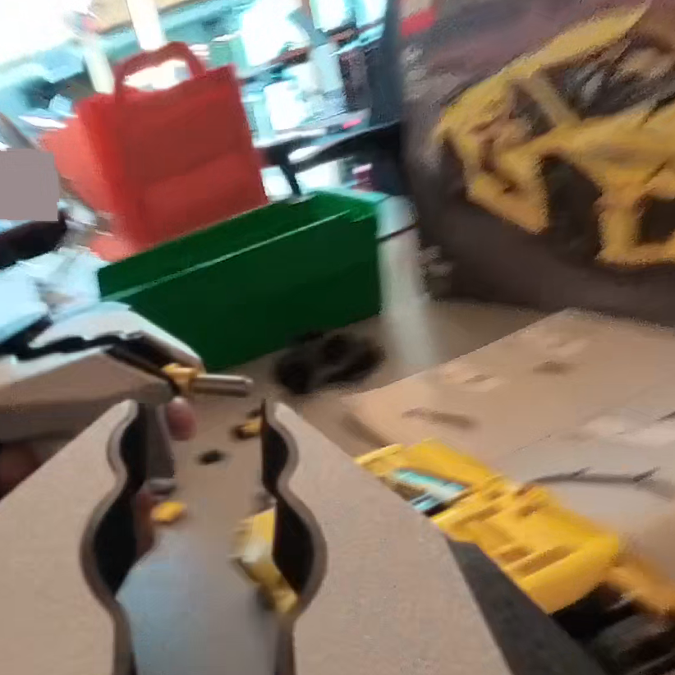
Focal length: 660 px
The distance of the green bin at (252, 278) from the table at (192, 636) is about 37.7 cm.
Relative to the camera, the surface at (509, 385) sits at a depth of 46.7 cm.
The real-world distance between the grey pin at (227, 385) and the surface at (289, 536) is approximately 5.9 cm.
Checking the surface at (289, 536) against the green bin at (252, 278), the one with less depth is the surface at (289, 536).
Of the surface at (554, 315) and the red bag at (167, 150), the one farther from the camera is the red bag at (167, 150).
